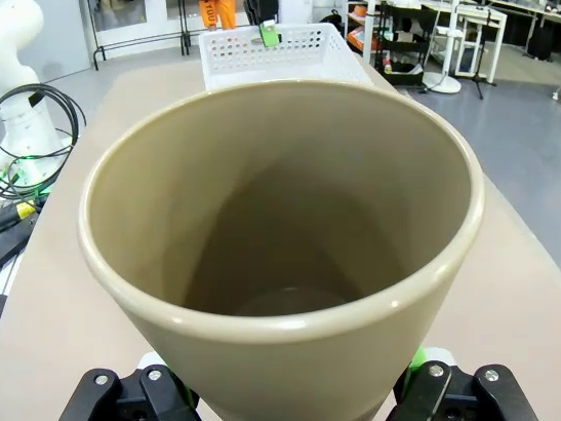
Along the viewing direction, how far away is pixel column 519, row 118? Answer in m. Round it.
2.43
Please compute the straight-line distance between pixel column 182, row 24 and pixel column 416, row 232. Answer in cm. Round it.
396
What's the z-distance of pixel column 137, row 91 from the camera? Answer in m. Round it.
0.71
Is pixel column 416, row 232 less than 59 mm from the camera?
no
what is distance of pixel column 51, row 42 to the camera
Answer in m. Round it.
3.19
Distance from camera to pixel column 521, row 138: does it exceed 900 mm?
yes
